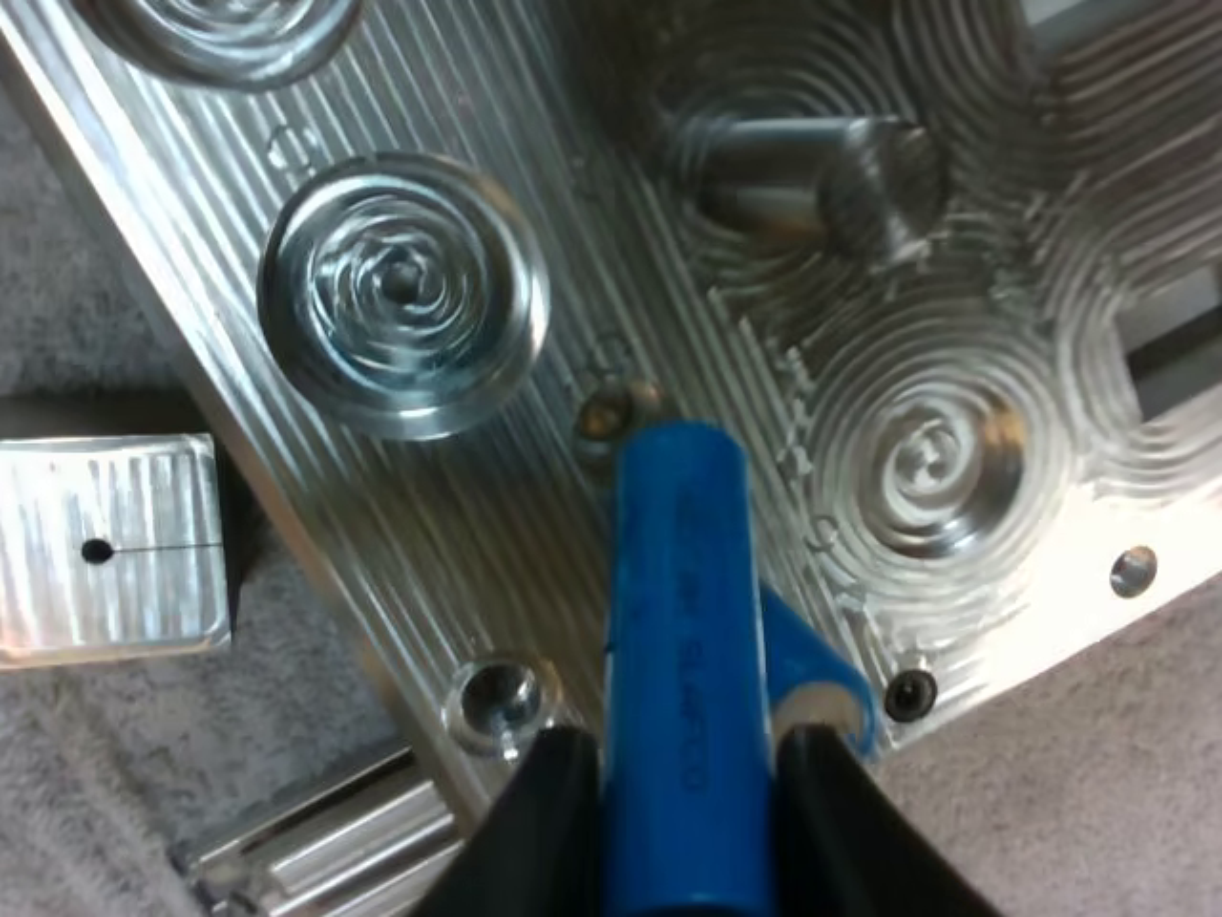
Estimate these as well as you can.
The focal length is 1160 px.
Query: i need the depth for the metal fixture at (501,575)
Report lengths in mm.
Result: 182
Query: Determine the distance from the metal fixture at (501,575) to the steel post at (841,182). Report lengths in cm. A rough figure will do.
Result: 8
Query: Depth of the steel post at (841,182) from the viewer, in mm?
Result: 134
